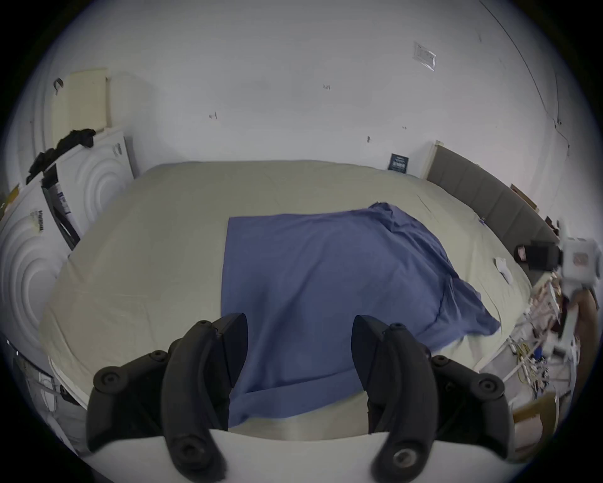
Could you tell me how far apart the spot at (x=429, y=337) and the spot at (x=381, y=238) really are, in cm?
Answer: It comes to 28.8 cm.
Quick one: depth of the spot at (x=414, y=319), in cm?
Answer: 29.8 cm from the camera.
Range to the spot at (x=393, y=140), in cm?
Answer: Roughly 101.5 cm.
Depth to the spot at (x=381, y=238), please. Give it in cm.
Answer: Roughly 46.7 cm from the viewpoint.
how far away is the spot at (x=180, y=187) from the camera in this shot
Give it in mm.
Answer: Close to 600 mm.
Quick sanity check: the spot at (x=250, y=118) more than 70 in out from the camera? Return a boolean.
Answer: False
